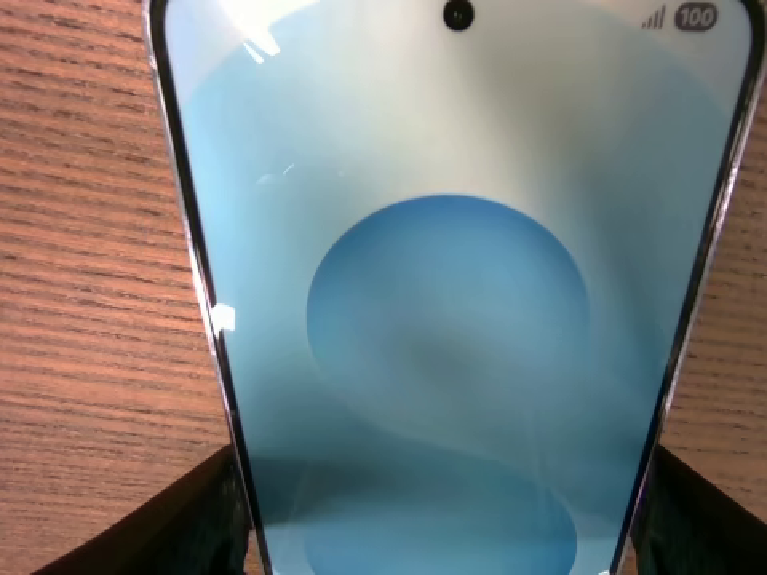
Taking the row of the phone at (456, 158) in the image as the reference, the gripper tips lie below it.
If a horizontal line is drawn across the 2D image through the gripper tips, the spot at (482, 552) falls below it.
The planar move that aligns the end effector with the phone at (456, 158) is 0.002 meters to the right and 0.059 meters up.
